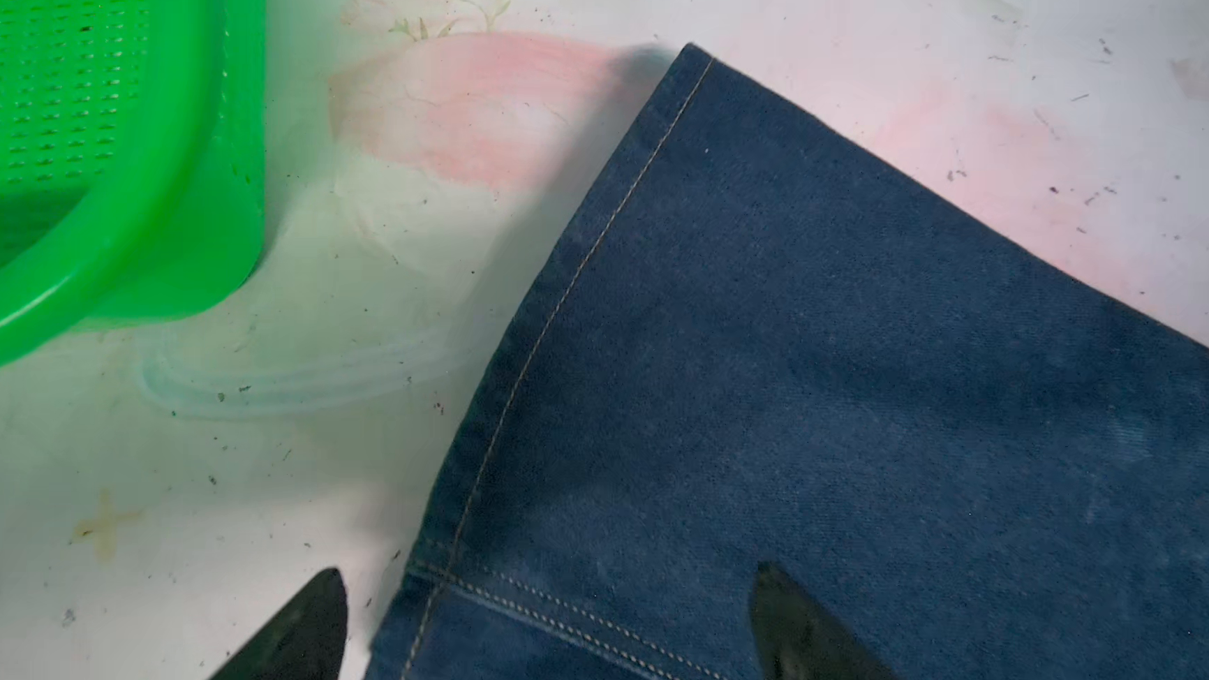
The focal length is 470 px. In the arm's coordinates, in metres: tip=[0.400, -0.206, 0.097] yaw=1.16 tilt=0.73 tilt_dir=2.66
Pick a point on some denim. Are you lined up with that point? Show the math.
Denim: pixel (835, 401)
Going straight down, the gripper lands at: (542, 504)
Gap right in the picture ≈ 0.104 m
Gap up in the picture ≈ 0.031 m
Picture right, in the arm's axes = (cos(yaw), sin(yaw)) = (cos(1.16), sin(1.16)) = (0.399, 0.917)
Picture up, in the arm's axes = (-sin(yaw), cos(yaw)) = (-0.917, 0.399)
Move = gap right × picture right + gap up × picture up = 0.104 × (0.399, 0.917) + 0.031 × (-0.917, 0.399) = (0.013, 0.108) m
Goal = tip + move = (0.400, -0.206) + (0.013, 0.108) = (0.413, -0.098) m
Length of the move = √(0.013² + 0.108²) = 0.109 m
Lined up (within 0.02 m)? 0.109 ≥ 0.02, so no
